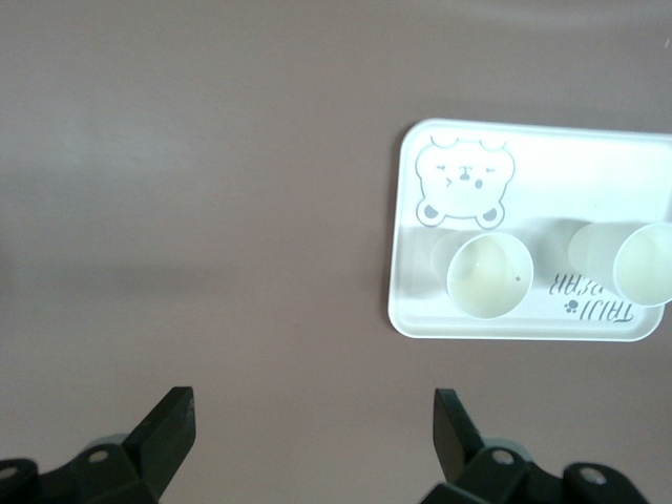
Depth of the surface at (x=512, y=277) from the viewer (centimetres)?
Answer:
37.7 cm.
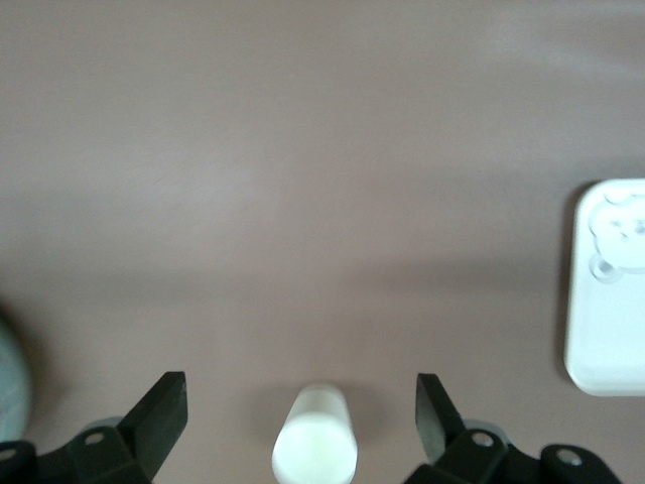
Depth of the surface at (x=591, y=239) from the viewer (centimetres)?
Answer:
39.5 cm.
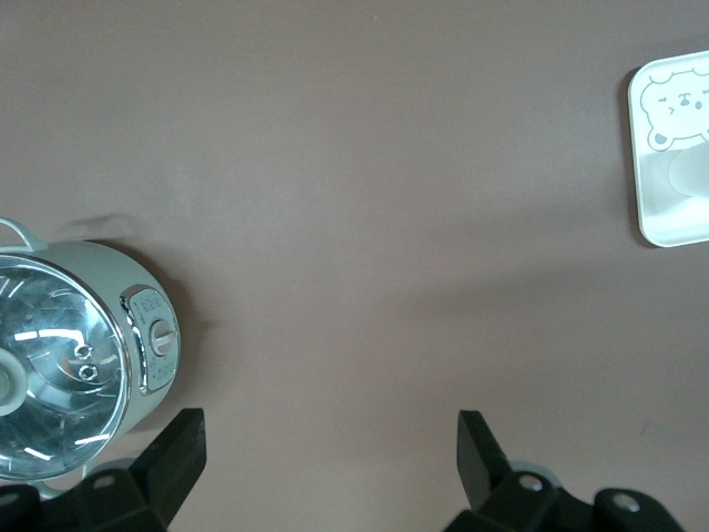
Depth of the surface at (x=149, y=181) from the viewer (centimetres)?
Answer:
54.1 cm.
